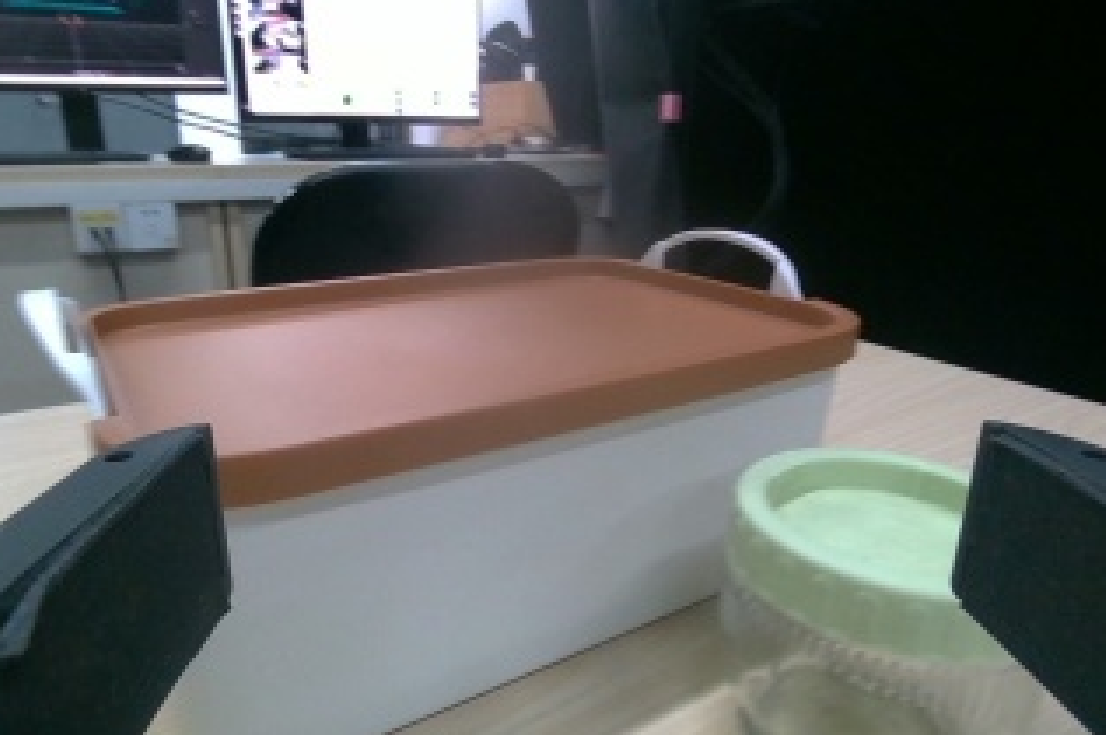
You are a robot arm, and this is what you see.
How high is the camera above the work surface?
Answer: approx. 0.163 m
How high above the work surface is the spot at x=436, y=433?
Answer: approx. 0.095 m
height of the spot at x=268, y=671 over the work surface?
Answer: approx. 0.037 m
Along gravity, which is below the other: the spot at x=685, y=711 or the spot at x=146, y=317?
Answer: the spot at x=685, y=711
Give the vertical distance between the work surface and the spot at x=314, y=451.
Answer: approx. 0.097 m
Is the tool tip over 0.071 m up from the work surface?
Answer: yep
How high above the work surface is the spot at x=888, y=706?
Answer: approx. 0.040 m
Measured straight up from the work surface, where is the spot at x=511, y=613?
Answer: approx. 0.029 m
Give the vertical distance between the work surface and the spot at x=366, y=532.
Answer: approx. 0.071 m
